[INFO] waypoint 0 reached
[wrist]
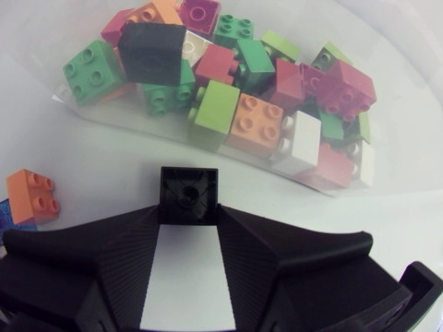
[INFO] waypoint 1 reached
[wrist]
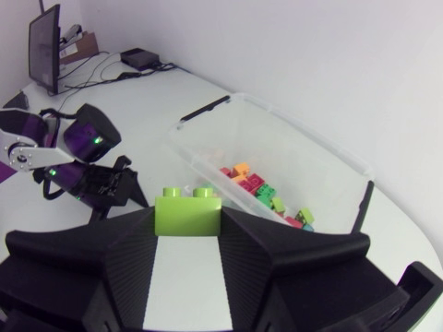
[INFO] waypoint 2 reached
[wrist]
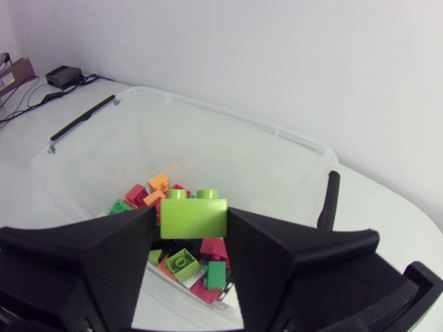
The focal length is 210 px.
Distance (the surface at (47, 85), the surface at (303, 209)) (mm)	1169
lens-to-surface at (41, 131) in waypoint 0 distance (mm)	120
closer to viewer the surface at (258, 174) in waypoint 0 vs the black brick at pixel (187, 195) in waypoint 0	black brick at pixel (187, 195) in waypoint 0
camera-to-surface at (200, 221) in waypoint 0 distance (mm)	105
